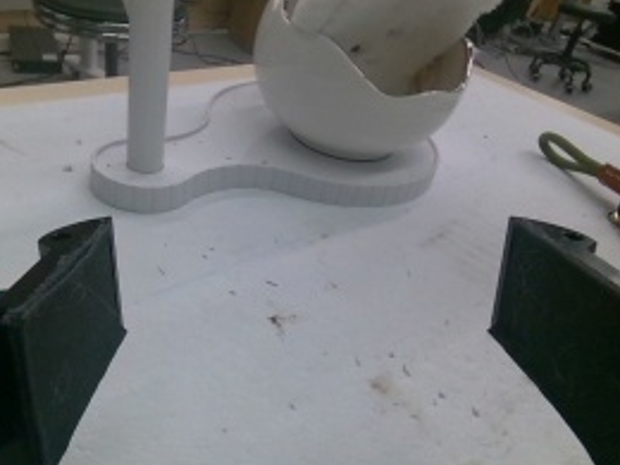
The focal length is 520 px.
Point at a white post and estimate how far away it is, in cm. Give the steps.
Pixel: (151, 3)
Edge pixels: (131, 63), (169, 66)
Apparent size = √((169 − 131)² + (66 − 63)²) = 38 px
True size ≈ 1.8 cm
Distance from the camera = focal length × true size / apparent size = 520 × 1.8 / 38 = 24.6 cm
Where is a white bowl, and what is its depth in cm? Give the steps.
Pixel: (356, 122)
Edge pixels: (263, 20), (440, 123)
Apparent size = √((440 − 263)² + (123 − 20)²) = 205 px
True size ≈ 12.3 cm
Distance from the camera = focal length × true size / apparent size = 520 × 12.3 / 205 = 31.2 cm
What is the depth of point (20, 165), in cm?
29.5
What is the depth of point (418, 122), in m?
0.303
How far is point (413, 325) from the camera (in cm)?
24.2
